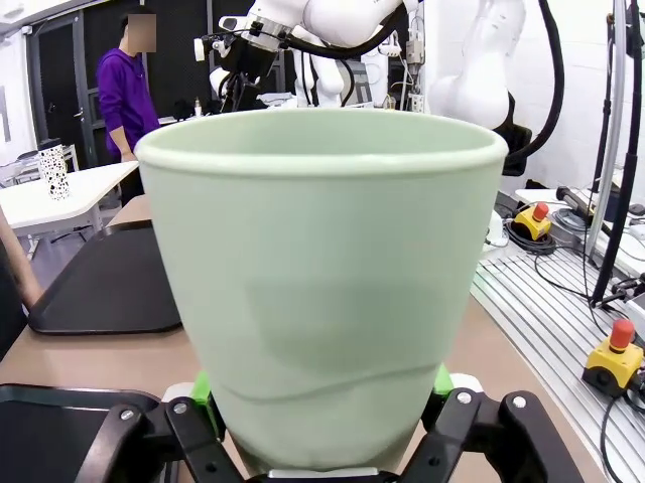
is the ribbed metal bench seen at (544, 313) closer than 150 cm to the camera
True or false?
true
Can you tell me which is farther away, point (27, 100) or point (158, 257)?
point (27, 100)
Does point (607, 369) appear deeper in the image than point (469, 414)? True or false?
true
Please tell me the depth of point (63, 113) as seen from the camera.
359 cm
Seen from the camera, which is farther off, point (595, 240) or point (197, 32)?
point (197, 32)
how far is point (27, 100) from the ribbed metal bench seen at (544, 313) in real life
529 cm
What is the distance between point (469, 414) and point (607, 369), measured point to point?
51 cm
